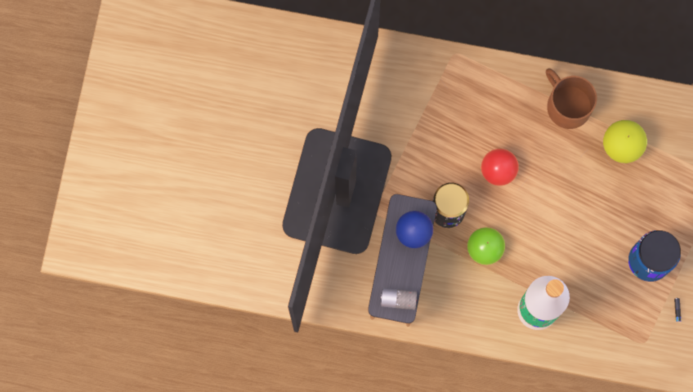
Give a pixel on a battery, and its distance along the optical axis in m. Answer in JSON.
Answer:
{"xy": [399, 299], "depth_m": 3.220}

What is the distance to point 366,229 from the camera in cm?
347.0

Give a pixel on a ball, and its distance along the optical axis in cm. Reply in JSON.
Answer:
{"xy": [414, 229], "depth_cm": 321.0}

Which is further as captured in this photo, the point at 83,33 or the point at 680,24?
the point at 83,33

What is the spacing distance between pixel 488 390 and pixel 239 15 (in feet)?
3.79

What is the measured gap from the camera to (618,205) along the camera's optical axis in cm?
348.8

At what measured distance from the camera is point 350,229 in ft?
11.39

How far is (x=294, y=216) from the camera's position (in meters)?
3.48

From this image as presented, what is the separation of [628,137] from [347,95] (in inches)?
25.41

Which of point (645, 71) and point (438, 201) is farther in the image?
point (645, 71)

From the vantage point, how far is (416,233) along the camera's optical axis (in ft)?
10.53

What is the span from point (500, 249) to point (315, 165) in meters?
0.39

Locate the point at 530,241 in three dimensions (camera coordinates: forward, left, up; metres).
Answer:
(3.475, -0.350, -0.086)

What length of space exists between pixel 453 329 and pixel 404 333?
9.1 cm

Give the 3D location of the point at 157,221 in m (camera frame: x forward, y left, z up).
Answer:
(3.484, 0.361, -0.049)

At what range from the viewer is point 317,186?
3.49m

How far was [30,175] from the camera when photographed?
4297 mm

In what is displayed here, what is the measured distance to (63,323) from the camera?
13.880 feet
